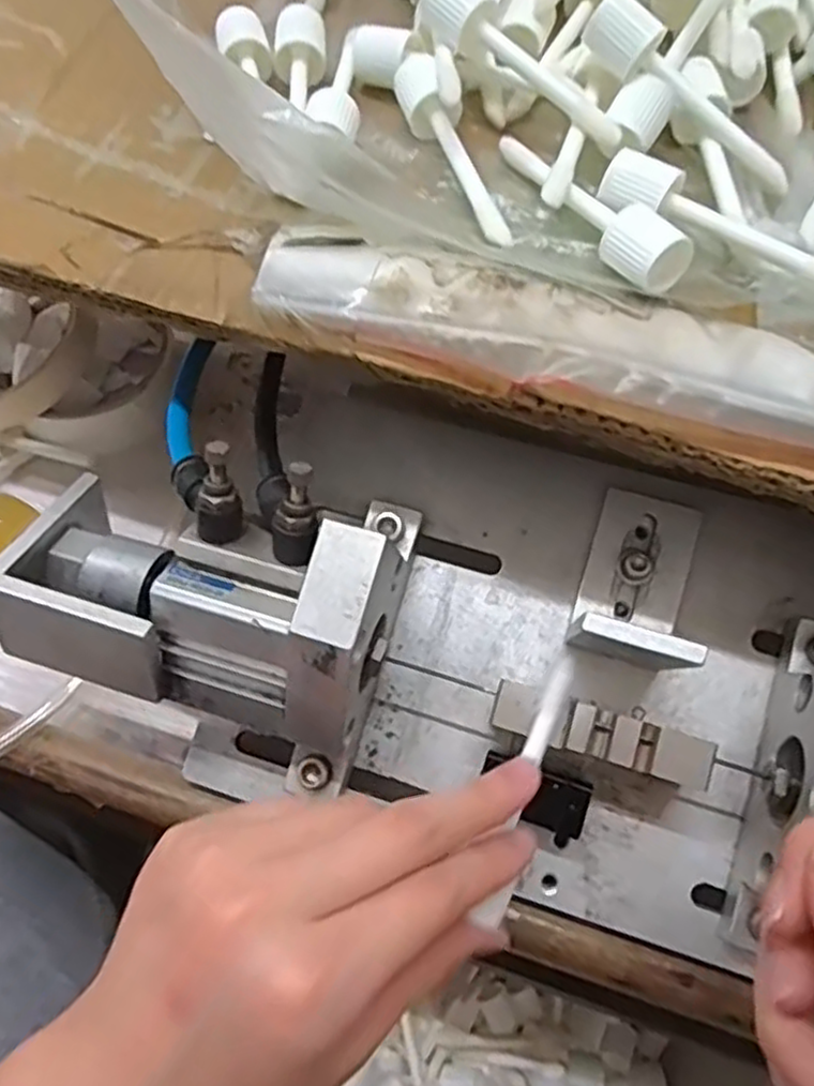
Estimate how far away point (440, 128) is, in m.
0.247
